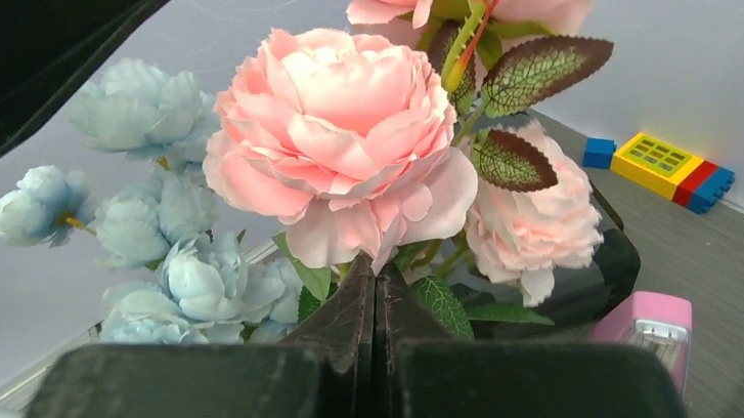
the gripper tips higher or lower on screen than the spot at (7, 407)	higher
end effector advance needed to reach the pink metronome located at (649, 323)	6.6 centimeters
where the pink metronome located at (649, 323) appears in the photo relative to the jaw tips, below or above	below
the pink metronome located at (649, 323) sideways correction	right by 19.5 centimeters
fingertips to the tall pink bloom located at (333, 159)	5.2 centimeters
